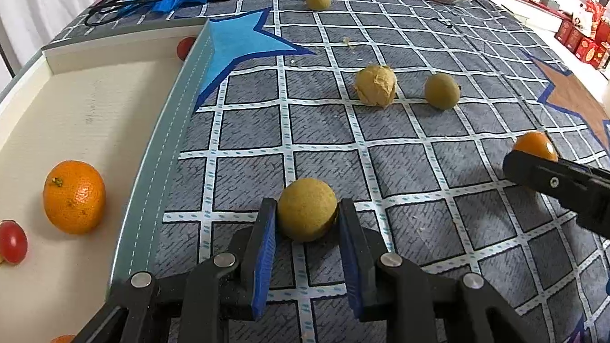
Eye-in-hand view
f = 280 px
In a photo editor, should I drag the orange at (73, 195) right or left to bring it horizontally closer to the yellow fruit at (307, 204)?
right
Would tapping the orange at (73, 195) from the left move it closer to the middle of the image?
yes
